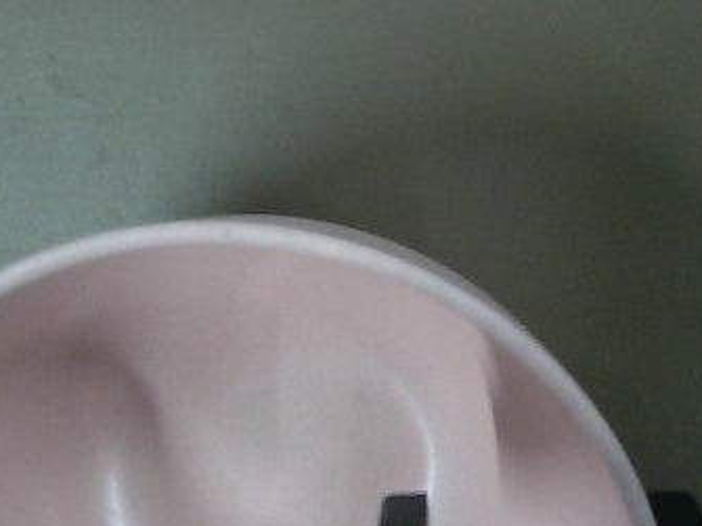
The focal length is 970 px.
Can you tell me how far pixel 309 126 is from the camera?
6.95 inches

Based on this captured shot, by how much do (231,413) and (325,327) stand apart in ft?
0.083

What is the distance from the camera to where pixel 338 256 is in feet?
0.453

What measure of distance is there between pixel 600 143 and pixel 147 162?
0.270 ft

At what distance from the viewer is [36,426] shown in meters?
0.175

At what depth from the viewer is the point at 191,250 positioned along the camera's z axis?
161 mm

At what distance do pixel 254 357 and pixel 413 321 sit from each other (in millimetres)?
31

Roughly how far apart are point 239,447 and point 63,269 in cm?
6.3

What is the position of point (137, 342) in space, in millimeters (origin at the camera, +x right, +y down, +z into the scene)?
(-37, 14, 177)

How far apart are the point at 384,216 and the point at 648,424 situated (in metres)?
0.064

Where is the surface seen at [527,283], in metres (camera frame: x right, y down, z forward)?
(0.033, 0.004, 0.179)

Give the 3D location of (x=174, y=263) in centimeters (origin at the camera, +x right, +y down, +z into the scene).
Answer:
(-2.8, 0.0, 16.3)

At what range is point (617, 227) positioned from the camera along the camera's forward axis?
0.174 m

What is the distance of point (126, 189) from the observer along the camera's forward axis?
0.184 metres

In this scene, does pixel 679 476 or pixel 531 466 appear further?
pixel 679 476

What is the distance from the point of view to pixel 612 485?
135mm

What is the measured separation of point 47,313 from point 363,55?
6.7 centimetres

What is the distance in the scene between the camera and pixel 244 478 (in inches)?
7.50

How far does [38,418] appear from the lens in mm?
174
